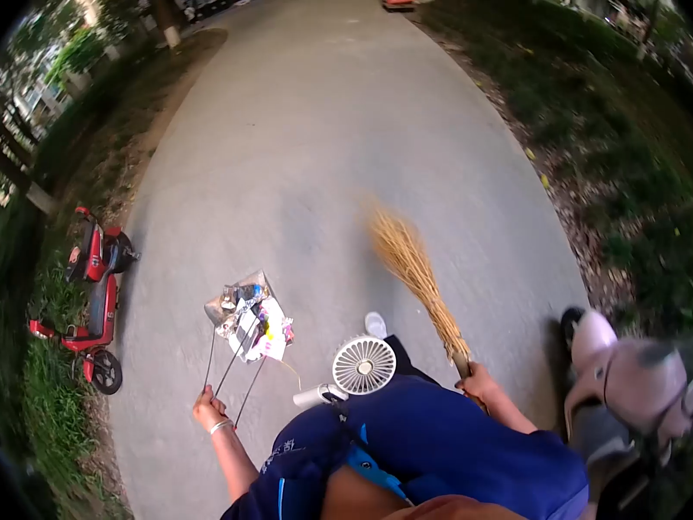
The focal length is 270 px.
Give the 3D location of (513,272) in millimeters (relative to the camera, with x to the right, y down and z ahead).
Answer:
(943, 71, 1304)

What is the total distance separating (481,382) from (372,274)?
3.189ft

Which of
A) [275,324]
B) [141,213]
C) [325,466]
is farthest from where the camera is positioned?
[141,213]

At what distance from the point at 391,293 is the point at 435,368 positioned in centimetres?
46.1

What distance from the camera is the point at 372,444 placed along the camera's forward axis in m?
0.22

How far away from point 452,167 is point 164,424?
2.57 meters

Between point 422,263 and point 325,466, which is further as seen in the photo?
point 422,263

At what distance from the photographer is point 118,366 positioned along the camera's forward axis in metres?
1.37

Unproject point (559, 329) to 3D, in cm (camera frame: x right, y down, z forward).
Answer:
(124.6, 40.9, 116.3)

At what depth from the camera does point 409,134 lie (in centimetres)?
183.6

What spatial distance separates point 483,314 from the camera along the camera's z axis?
1290 mm

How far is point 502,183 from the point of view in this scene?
58.55 inches

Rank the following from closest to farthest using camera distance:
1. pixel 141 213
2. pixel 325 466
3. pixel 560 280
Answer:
pixel 325 466, pixel 560 280, pixel 141 213

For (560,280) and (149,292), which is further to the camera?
(149,292)

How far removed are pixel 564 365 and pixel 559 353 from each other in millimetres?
84

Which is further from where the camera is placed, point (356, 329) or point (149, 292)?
point (149, 292)

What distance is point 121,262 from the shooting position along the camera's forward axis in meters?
1.60

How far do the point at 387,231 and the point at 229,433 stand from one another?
90.2 centimetres

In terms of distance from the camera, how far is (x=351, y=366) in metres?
0.34

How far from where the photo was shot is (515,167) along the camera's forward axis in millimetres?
1501

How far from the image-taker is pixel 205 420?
414 millimetres

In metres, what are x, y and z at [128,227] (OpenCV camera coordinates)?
(-2.235, -0.328, 2.038)

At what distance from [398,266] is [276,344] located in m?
0.52
